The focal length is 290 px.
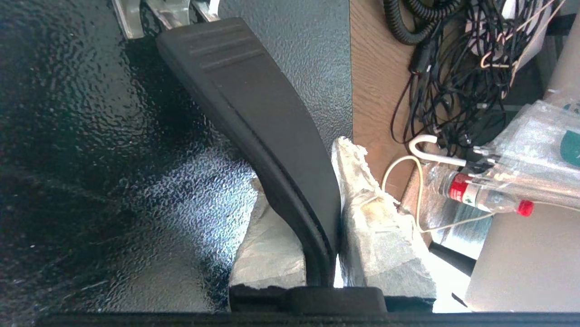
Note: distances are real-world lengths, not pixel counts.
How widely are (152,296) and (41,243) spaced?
0.261 ft

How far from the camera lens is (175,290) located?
0.21m

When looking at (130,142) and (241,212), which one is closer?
(130,142)

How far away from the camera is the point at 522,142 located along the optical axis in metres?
0.47

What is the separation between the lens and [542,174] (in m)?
0.47

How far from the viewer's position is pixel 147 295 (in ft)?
0.66

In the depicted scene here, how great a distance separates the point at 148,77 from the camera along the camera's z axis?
6.23 inches

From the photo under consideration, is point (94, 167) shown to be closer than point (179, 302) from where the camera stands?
Yes

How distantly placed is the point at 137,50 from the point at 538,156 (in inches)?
22.31

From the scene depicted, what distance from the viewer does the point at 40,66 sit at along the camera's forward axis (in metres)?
0.13

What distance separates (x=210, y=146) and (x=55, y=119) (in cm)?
8.2

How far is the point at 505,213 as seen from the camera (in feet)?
1.95

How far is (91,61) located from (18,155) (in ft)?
0.17

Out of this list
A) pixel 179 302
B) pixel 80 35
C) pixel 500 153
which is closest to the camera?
pixel 80 35

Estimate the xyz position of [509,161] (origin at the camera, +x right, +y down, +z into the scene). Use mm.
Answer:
(349, -7, 474)

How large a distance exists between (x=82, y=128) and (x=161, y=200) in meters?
0.06

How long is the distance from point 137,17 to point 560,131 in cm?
58.9

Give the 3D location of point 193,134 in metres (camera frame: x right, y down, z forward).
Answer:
(-0.063, -0.020, 0.184)

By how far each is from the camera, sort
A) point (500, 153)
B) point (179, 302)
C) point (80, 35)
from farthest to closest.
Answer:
point (500, 153)
point (179, 302)
point (80, 35)

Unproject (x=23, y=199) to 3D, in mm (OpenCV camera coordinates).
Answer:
(-130, 16, 140)

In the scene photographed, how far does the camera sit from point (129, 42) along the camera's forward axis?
147 mm

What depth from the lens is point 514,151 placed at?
47.3 cm

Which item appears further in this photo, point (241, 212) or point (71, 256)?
point (241, 212)
